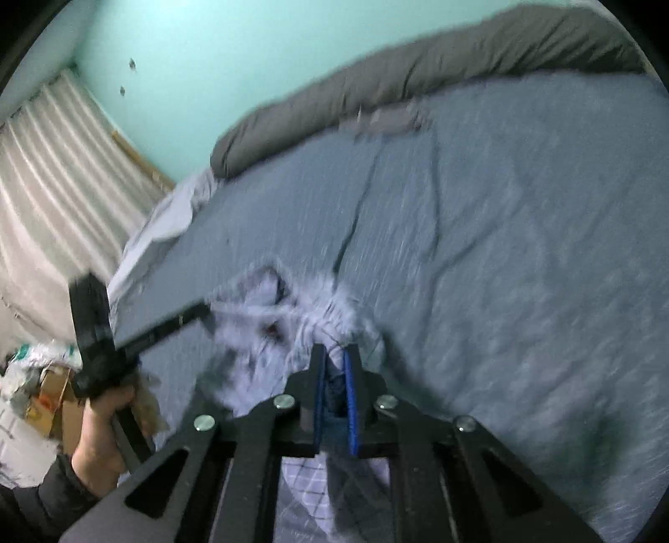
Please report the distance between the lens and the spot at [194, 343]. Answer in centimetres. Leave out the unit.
36.5
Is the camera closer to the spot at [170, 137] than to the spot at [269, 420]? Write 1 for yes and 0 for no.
0
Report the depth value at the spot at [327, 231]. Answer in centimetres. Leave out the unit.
34.2
